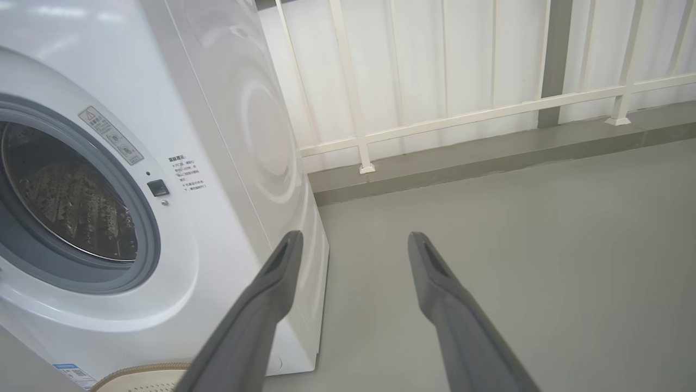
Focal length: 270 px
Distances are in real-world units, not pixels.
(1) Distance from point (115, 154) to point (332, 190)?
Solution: roughly 947 mm
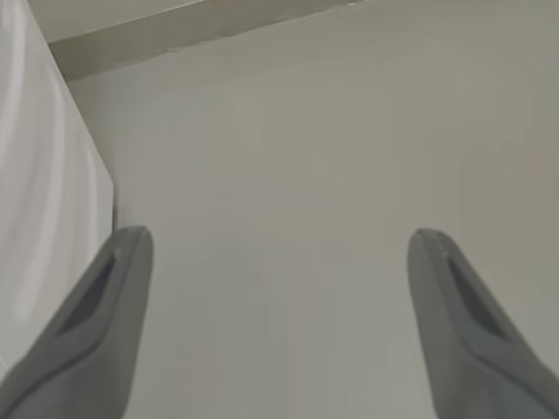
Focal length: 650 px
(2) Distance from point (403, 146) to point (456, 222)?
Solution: roughly 152 mm
